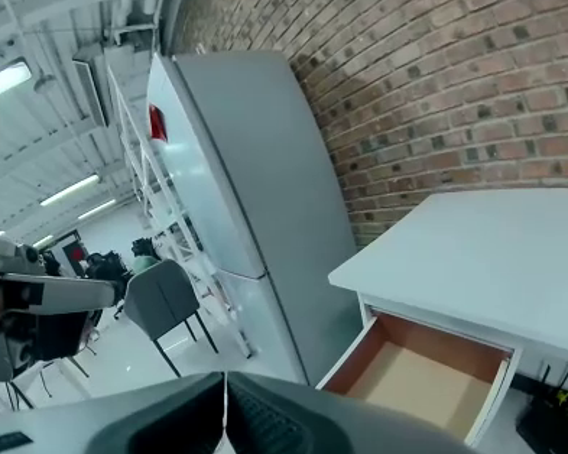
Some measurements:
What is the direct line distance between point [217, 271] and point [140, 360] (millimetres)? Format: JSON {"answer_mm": 1332}
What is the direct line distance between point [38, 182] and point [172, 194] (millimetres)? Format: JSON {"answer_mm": 3780}
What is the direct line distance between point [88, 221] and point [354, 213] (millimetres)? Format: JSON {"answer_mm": 4182}
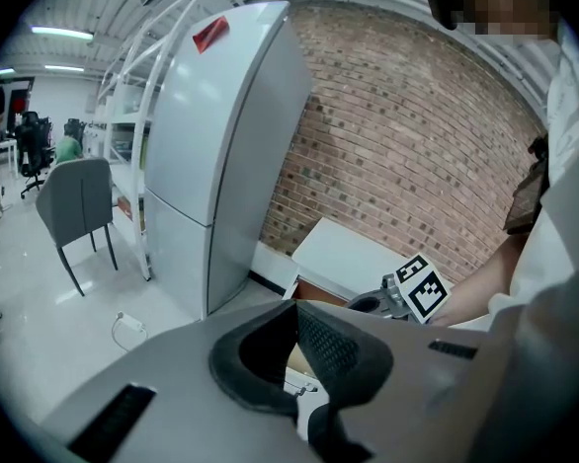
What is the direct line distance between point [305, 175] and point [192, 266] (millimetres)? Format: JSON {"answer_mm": 817}
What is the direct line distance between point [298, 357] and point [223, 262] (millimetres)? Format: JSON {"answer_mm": 566}
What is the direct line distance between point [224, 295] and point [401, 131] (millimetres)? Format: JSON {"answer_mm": 1543}
